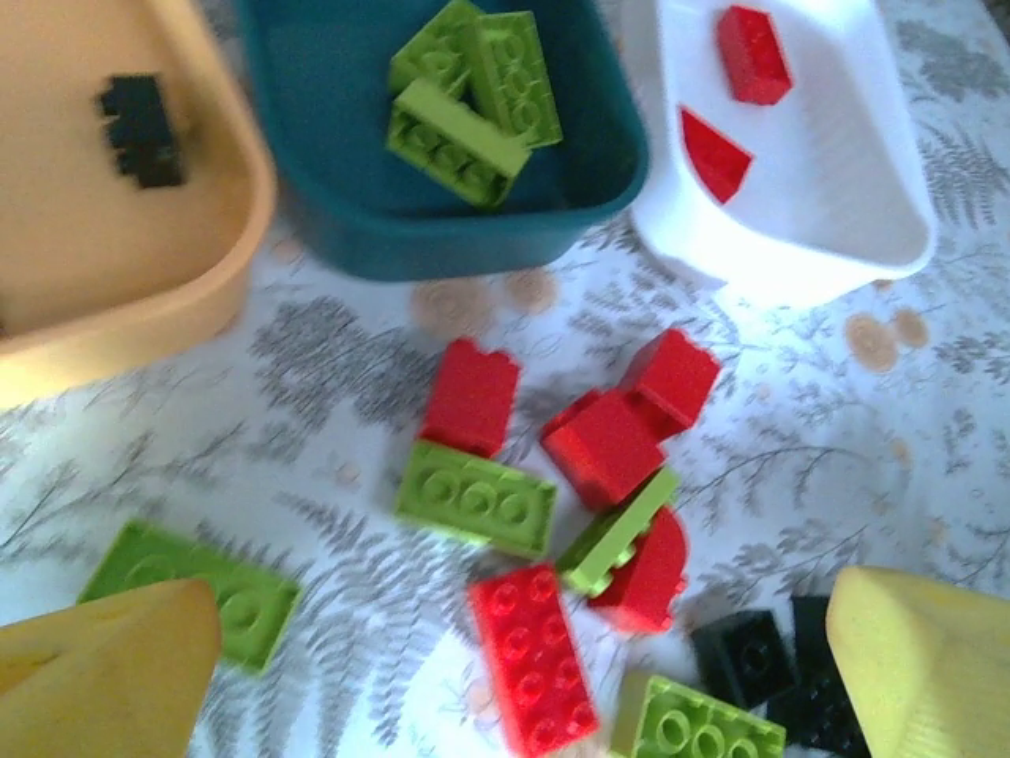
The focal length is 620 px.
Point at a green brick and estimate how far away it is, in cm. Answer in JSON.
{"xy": [482, 501], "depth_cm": 25.1}
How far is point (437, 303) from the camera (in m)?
0.287
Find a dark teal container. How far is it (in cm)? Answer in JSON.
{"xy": [321, 125], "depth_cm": 29.7}
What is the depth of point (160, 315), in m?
0.184
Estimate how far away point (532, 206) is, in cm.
32.0
